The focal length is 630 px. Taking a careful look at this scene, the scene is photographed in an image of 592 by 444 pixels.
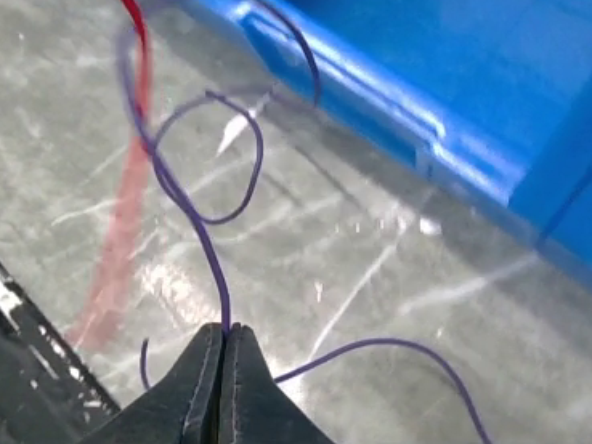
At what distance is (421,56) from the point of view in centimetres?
24.6

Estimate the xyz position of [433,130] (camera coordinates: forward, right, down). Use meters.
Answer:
(0.183, 0.039, -0.026)

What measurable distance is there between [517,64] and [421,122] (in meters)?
0.073

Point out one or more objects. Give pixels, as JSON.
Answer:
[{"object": "purple cable", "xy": [190, 209]}]

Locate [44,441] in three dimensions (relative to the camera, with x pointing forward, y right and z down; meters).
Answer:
(0.249, -0.104, 0.091)

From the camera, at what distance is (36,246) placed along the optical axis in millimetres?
273

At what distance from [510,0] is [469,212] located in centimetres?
8.1

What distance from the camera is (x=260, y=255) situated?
0.245 m

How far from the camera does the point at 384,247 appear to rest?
0.234 metres

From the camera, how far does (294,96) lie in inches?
10.12

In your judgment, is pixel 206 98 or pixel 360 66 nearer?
pixel 360 66

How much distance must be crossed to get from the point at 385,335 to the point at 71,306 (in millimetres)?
133

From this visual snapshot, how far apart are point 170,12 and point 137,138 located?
5.9cm

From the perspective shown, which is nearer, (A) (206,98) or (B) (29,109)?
(A) (206,98)

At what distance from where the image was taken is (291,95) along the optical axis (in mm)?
258

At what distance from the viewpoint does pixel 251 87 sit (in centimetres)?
26.3

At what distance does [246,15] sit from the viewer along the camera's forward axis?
8.16 inches

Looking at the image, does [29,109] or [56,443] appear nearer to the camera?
[56,443]
